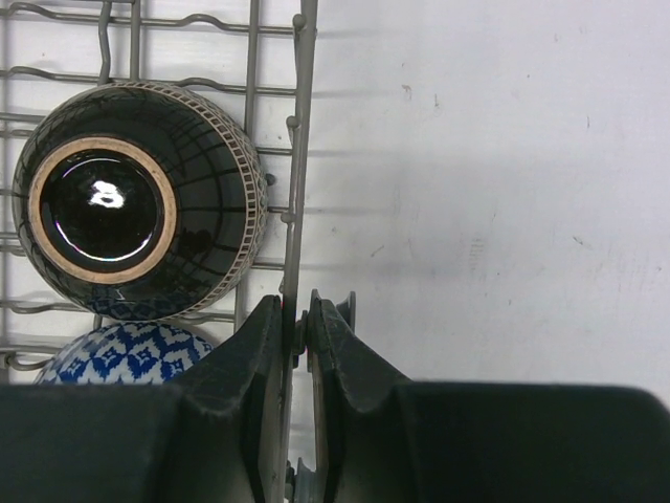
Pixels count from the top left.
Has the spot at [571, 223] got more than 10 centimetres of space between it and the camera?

Yes.

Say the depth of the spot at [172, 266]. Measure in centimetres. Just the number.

17

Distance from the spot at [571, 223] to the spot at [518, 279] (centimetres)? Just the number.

4

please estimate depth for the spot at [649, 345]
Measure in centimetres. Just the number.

25

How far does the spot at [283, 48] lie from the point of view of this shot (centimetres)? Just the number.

22

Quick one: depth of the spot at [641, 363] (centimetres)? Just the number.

26

